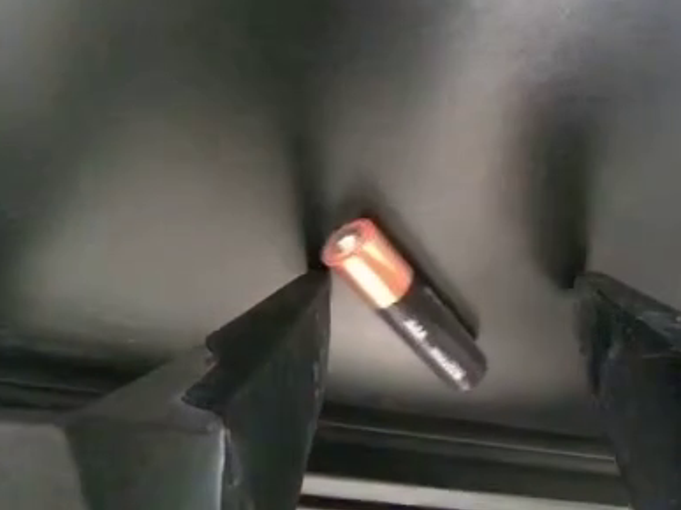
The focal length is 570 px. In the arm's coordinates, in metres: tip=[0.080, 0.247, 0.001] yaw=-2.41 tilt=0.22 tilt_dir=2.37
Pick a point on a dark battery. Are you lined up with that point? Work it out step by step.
Dark battery: at (407, 312)
Going straight down, the gripper lands at: (447, 296)
Offset right in the picture ≈ -0.008 m
Offset up in the picture ≈ 0.002 m
Picture right, in the arm's axes = (cos(yaw), sin(yaw)) = (cos(-2.41), sin(-2.41)) = (-0.744, -0.668)
Picture up, in the arm's axes = (-sin(yaw), cos(yaw)) = (0.668, -0.744)
Move = offset right × picture right + offset up × picture up = -0.008 × (-0.744, -0.668) + 0.002 × (0.668, -0.744) = (0.007, 0.004) m
Target = tip + move = (0.080, 0.247) + (0.007, 0.004) = (0.087, 0.251) m
Distance to move = √(0.007² + 0.004²) = 0.008 m
Lined up (within 0.02 m)? 0.008 < 0.02, so yes
